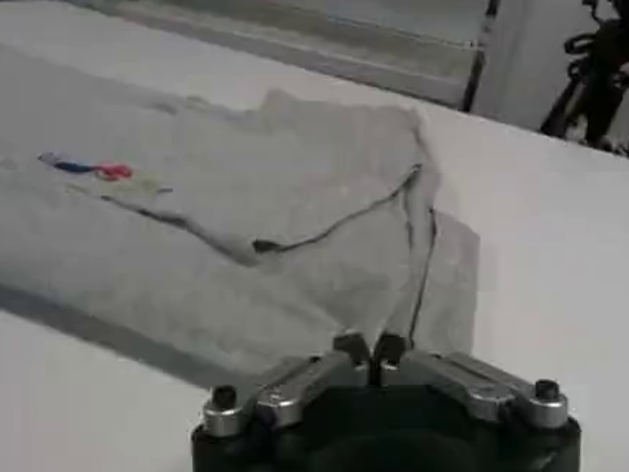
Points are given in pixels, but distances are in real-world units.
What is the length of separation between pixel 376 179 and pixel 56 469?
0.895 feet

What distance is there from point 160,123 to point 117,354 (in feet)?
0.901

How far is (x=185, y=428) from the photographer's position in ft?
0.684

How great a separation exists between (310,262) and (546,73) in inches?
47.95

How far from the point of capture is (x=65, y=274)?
0.880ft

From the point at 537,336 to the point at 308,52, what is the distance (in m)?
0.898

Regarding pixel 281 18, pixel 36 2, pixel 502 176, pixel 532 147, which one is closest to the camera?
pixel 502 176

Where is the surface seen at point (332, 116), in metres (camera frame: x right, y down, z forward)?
(0.019, -0.118, 0.486)

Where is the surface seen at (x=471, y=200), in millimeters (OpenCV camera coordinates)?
(132, -30, 402)

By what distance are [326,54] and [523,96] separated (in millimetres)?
613

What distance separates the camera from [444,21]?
48.44 inches

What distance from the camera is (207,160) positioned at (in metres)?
0.409

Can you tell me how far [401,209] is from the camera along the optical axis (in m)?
0.352

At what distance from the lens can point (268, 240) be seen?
0.997 feet

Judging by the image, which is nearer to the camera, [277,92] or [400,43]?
[277,92]

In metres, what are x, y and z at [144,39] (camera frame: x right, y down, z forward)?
(-0.243, -0.283, 0.728)

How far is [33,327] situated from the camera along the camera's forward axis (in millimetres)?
250

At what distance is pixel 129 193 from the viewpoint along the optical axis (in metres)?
0.354

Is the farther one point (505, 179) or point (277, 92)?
point (277, 92)

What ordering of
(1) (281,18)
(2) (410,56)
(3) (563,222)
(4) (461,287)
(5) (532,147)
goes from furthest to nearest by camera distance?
(1) (281,18) → (2) (410,56) → (5) (532,147) → (3) (563,222) → (4) (461,287)

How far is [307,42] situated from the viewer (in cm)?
111.9

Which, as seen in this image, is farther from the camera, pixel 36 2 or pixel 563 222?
pixel 36 2

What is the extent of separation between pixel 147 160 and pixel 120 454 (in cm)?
25.8
